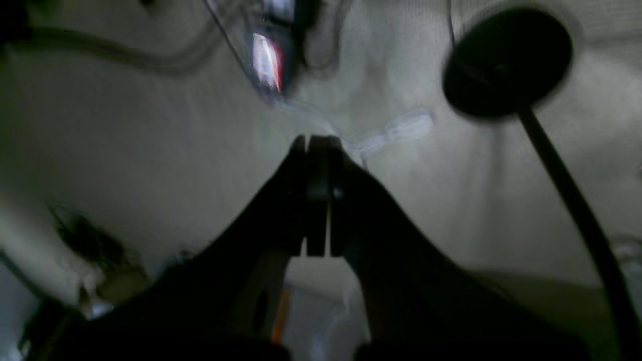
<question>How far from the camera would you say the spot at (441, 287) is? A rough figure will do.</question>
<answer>About 5 cm from the camera.</answer>
